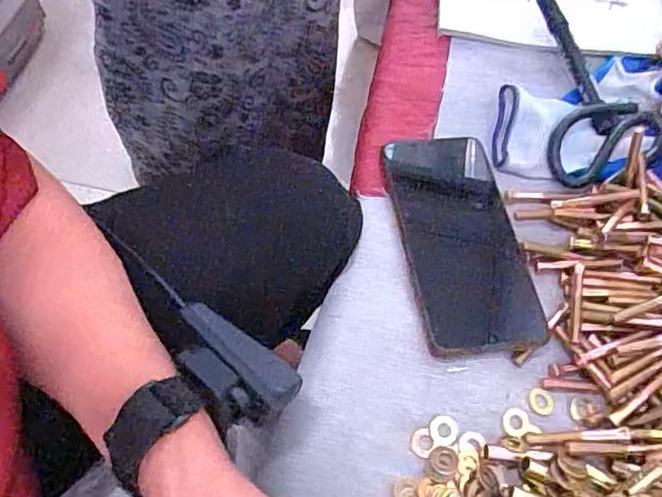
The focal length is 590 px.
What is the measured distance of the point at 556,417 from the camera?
1.165 ft

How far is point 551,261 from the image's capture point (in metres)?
0.399

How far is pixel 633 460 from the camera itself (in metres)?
0.338

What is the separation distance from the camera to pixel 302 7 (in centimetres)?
52.0

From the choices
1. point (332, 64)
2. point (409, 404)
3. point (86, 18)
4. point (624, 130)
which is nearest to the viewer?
point (409, 404)

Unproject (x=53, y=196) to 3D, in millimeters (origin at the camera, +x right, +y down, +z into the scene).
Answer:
(-155, -29, 328)

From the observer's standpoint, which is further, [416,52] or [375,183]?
[416,52]

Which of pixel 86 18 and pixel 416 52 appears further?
pixel 86 18

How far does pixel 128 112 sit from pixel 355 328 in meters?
0.341

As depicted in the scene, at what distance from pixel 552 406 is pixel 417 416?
0.084m

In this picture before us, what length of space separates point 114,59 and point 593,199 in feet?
1.332

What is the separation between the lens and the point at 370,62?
1.021 meters

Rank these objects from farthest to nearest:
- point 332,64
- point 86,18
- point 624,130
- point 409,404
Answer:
point 86,18 → point 332,64 → point 624,130 → point 409,404

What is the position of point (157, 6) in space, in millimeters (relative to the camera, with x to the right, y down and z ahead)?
(-137, -191, 465)

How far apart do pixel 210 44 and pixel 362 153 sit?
0.179 metres

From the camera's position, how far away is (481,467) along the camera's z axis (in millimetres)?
335

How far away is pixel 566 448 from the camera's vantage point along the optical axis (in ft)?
1.109

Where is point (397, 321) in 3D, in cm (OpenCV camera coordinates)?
(4.2, 4.6, 37.1)

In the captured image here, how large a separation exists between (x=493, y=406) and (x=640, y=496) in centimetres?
8.8

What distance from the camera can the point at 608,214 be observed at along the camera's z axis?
0.403 meters

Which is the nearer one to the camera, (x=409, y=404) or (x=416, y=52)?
(x=409, y=404)

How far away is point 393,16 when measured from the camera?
19.53 inches

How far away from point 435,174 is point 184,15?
244 millimetres
